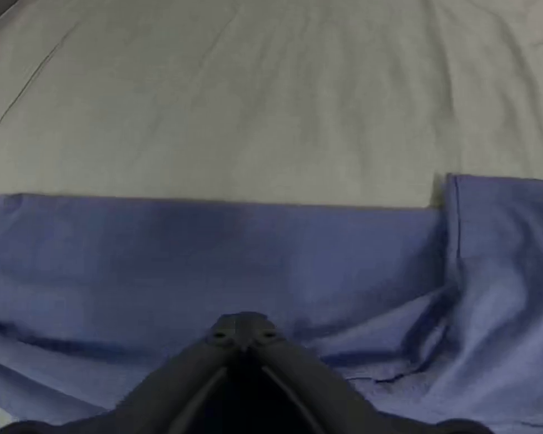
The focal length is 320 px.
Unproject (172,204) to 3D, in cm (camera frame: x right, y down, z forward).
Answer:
(-6.6, -0.8, 20.2)

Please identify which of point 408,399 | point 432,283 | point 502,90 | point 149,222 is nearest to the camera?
point 408,399

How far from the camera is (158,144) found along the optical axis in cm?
23.0

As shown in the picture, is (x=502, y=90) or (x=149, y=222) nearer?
(x=149, y=222)

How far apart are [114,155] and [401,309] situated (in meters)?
0.230

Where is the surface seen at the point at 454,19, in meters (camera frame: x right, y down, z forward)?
(0.213, -0.214, 0.272)

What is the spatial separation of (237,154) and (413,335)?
15.8 cm

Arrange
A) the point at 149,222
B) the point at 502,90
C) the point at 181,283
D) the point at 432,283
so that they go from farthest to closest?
the point at 502,90 → the point at 149,222 → the point at 181,283 → the point at 432,283

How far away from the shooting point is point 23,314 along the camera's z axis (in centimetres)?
16.7

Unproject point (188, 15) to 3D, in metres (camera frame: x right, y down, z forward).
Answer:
(-0.097, -0.243, 0.319)

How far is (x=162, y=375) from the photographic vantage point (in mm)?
70

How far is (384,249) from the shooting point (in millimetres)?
167

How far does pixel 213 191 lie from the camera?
20.6 centimetres

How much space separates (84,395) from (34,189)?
0.187 metres

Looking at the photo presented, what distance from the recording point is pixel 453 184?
176mm

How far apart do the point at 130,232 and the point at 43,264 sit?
76 millimetres

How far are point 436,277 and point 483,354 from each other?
0.049 m

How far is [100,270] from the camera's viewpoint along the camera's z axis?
7.13 inches

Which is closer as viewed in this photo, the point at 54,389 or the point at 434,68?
the point at 54,389

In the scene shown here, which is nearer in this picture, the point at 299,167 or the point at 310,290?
the point at 310,290

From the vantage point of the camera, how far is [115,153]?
0.231 meters

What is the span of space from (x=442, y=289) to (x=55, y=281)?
0.235 meters

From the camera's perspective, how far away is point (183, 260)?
7.07 inches
